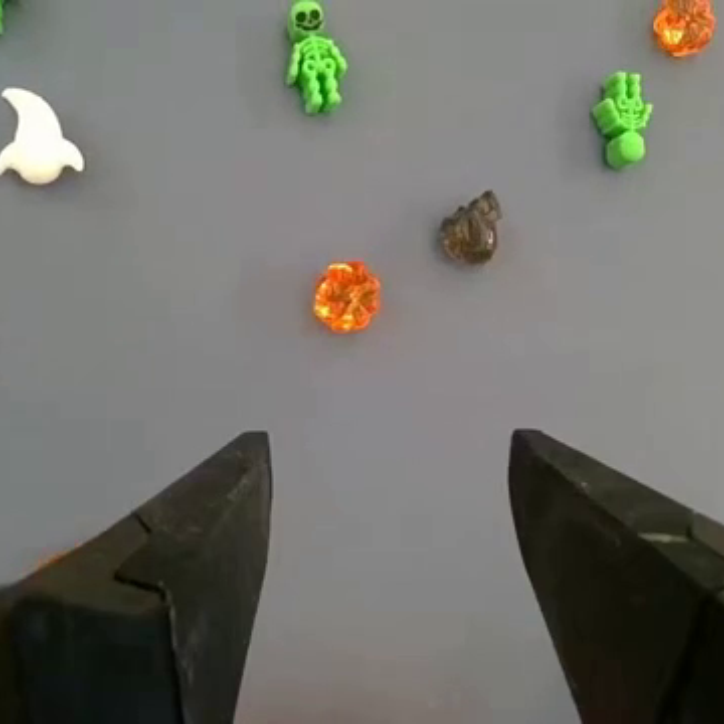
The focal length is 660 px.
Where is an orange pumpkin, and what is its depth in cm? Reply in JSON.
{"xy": [346, 298], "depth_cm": 21.5}
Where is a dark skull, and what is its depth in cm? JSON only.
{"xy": [471, 230], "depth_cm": 22.3}
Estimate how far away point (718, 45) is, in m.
0.269
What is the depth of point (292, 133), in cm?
22.1
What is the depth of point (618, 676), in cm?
7.5
